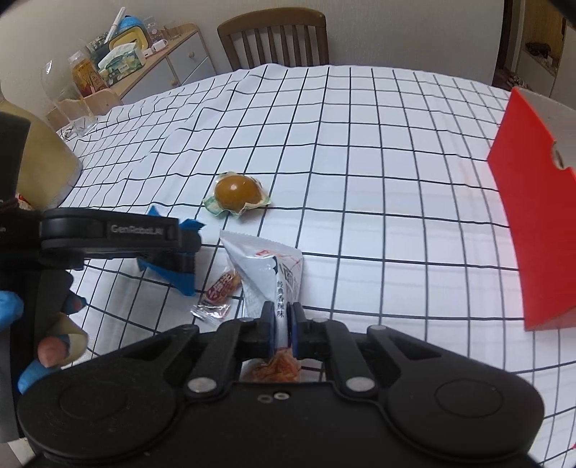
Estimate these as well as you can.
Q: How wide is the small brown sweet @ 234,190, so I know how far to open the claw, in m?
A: Roughly 0.041 m
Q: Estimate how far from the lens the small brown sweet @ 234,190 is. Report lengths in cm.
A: Roughly 24.1 cm
